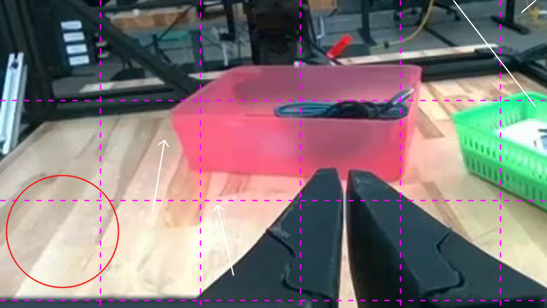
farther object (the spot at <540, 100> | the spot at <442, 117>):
the spot at <442, 117>
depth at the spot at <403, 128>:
0.463 m
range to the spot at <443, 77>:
0.753 m
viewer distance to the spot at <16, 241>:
0.477 m
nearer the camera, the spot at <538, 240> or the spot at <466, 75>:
the spot at <538, 240>
